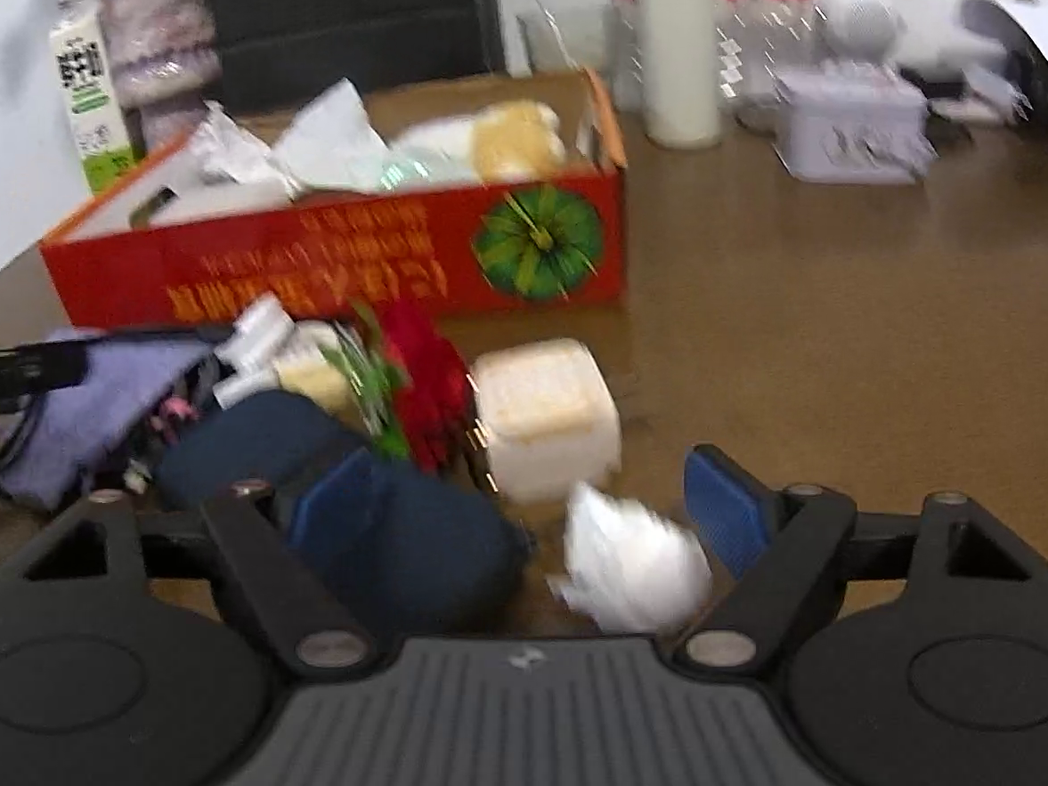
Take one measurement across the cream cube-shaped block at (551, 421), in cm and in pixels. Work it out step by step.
Physical span: about 4.3 cm
Edges: (481, 438), (615, 406)
Span in the image = sqrt((615 - 481)^2 + (438 - 406)^2) = 138 px
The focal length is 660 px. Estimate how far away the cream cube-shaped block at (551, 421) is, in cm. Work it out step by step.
Distance = focal length * physical span / span in the image = 660 * 4.3 / 138 = 20.6 cm
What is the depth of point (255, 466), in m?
0.197
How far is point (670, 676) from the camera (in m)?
0.052
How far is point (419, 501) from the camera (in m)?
0.182
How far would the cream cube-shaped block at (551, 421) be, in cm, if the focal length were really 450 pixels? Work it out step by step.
Distance = focal length * physical span / span in the image = 450 * 4.3 / 138 = 14.0 cm
